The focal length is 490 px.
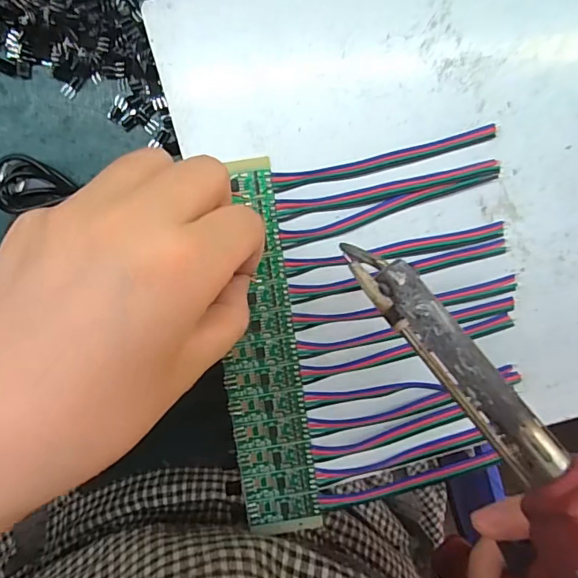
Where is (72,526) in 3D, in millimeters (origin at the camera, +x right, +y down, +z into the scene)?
(-129, 141, 288)

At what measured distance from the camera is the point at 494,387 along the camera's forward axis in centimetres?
16.0

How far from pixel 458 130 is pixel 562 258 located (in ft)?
0.242

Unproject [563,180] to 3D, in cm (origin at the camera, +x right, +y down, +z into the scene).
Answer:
(11.7, -4.7, 21.7)

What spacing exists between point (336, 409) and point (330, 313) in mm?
44

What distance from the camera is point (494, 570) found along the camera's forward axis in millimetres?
210

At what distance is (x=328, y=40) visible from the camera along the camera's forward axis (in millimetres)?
198

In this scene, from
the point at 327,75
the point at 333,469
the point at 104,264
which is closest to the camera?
the point at 104,264

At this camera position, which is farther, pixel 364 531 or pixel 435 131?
pixel 364 531

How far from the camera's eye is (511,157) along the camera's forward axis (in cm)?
21.4

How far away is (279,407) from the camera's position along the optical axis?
217mm

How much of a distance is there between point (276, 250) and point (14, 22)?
0.155m

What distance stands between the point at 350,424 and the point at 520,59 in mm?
172

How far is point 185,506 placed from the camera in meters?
0.283

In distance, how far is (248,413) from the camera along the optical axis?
217 millimetres

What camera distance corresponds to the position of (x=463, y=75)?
20.7cm

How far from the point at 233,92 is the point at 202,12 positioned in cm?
3.4

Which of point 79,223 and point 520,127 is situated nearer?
point 79,223

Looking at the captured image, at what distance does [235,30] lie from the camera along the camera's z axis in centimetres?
19.6

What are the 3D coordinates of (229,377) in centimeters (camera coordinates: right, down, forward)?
(-2.6, 3.8, 21.4)

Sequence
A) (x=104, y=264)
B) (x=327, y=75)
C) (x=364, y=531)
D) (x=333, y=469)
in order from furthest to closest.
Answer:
(x=364, y=531) → (x=333, y=469) → (x=327, y=75) → (x=104, y=264)

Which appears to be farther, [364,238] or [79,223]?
[364,238]

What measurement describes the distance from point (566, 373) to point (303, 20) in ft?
0.630
